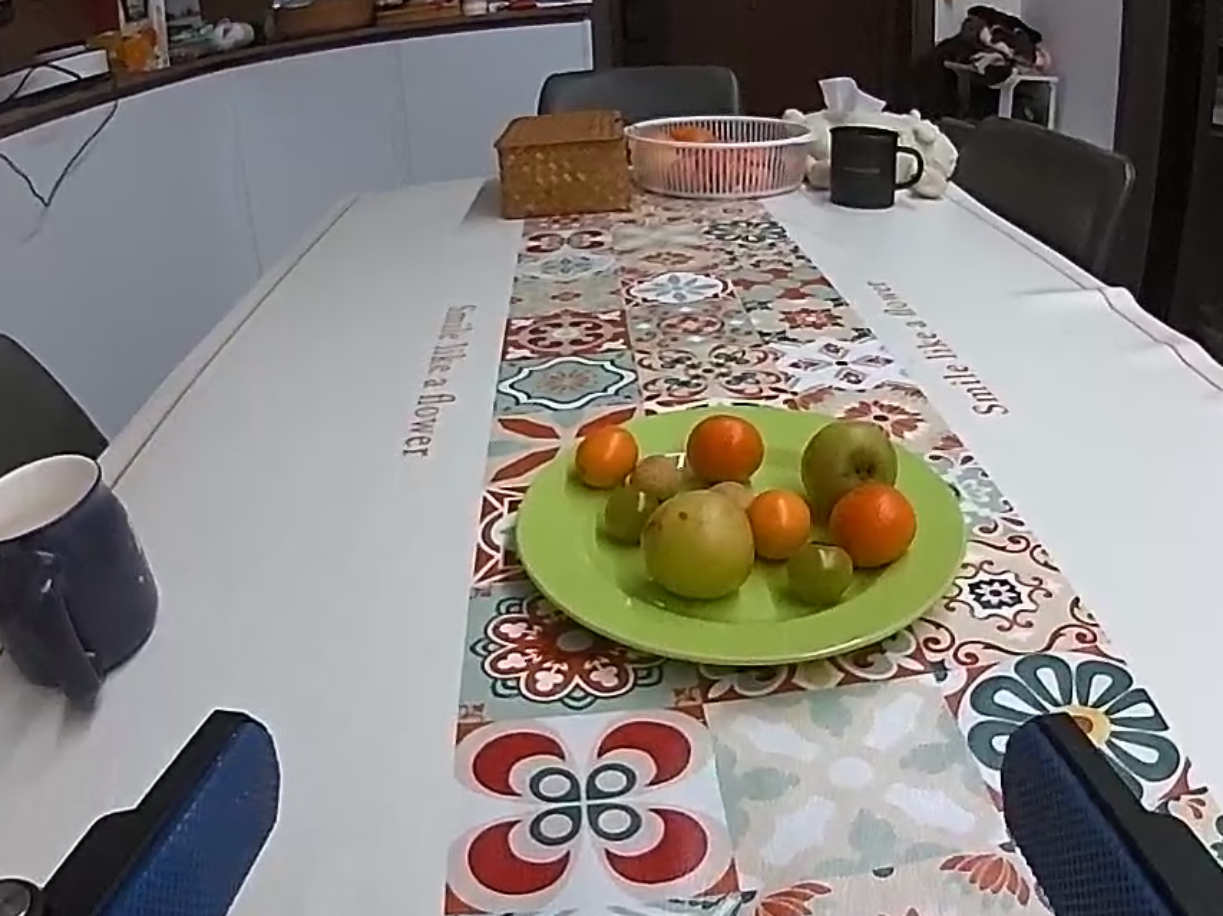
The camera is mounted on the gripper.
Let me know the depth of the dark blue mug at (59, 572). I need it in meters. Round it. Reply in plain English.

The distance between the lens and the dark blue mug at (59, 572) is 0.33m.

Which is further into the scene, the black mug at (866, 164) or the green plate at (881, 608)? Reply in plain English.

Seen from the camera, of the black mug at (866, 164) and the green plate at (881, 608) the further one is the black mug.

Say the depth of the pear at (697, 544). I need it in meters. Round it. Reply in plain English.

In camera coordinates, the pear at (697, 544) has a depth of 0.38m.

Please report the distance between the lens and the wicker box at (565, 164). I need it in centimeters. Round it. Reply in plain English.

The wicker box at (565, 164) has a depth from the camera of 102cm.

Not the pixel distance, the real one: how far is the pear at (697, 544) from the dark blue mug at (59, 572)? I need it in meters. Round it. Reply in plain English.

Straight-line distance, the pear at (697, 544) to the dark blue mug at (59, 572): 0.29m.

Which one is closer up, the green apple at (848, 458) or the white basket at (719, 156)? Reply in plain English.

Looking at the green apple at (848, 458) and the white basket at (719, 156), the camera sits closer to the green apple.

